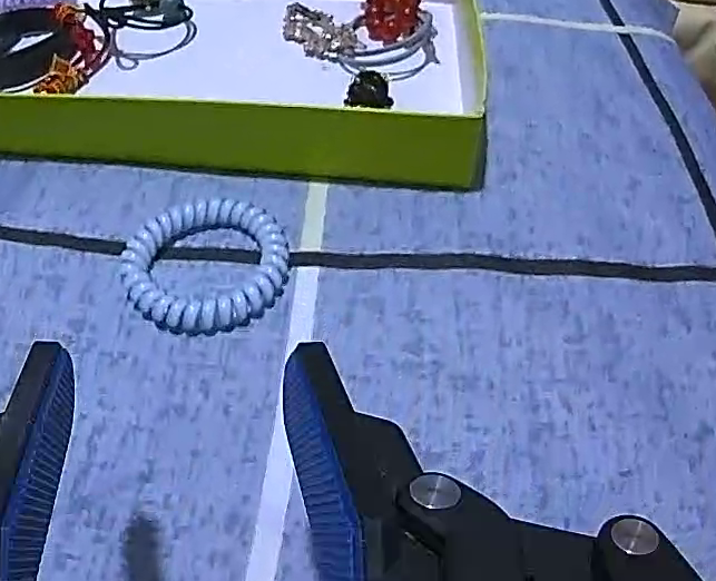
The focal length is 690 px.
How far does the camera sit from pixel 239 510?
0.549ft

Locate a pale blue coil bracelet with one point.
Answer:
(207, 266)

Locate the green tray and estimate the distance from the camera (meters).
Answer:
(179, 141), 0.239 meters

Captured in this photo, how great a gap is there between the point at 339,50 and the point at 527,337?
0.163m

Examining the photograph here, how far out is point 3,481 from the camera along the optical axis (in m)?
0.076

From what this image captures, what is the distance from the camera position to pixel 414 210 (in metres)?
0.240

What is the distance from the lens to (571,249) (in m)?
0.230

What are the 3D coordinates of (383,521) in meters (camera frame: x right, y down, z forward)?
(0.004, 0.028, 0.082)

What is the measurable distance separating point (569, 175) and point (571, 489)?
4.95 inches

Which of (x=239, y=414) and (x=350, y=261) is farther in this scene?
(x=350, y=261)

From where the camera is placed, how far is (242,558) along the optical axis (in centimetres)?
15.9

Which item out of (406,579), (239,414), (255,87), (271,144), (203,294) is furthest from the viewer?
(255,87)

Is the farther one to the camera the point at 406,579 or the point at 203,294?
the point at 203,294

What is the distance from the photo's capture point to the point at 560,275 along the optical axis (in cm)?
22.2

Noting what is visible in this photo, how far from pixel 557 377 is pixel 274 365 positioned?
0.084 meters

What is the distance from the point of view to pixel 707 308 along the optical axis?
21.4 cm

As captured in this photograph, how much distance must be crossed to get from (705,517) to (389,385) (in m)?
0.102

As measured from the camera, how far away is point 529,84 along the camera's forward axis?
0.293 meters

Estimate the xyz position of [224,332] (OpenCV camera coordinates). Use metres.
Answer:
(-0.040, 0.013, 0.203)
